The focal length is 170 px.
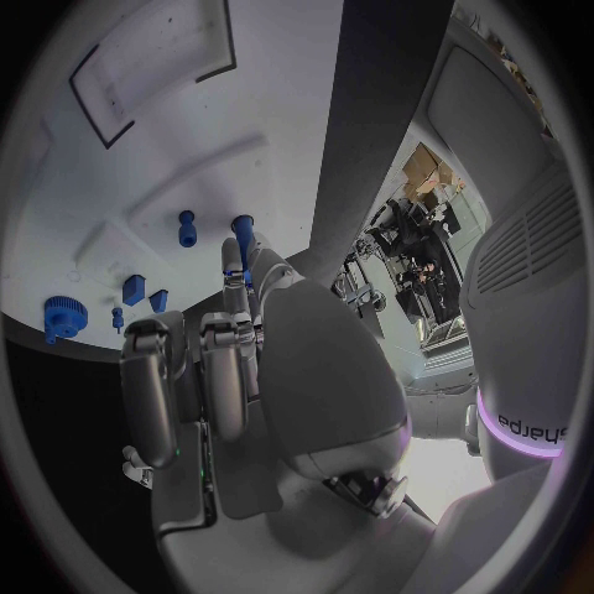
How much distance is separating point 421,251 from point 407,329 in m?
1.169

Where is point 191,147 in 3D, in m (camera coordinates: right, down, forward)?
(-0.061, -0.072, 0.073)

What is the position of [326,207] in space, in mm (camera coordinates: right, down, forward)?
(42, -88, 192)

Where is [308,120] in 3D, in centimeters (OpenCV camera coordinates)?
(1.1, -9.9, 9.1)

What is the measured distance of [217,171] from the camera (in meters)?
0.092

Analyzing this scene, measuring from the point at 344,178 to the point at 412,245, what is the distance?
2631 millimetres

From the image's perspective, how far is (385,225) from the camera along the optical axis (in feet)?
8.276

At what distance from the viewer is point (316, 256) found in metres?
0.303

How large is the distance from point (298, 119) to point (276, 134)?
1.8 cm

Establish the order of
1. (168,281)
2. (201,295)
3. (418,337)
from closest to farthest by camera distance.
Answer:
(168,281)
(201,295)
(418,337)

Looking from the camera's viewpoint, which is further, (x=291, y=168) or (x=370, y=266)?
(x=370, y=266)

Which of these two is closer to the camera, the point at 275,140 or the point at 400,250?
the point at 275,140

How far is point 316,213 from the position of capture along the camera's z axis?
0.631 feet

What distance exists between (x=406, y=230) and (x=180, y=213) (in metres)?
2.612

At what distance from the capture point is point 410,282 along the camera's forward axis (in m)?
2.351

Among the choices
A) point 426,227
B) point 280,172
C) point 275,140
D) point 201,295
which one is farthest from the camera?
point 426,227

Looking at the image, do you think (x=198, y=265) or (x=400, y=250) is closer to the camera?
(x=198, y=265)

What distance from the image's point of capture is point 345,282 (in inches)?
63.08

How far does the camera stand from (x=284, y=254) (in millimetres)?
232

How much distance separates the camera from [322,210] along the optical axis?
19.4 centimetres

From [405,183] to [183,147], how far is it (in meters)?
2.542

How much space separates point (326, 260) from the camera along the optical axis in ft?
1.114

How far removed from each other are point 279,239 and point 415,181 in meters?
2.278
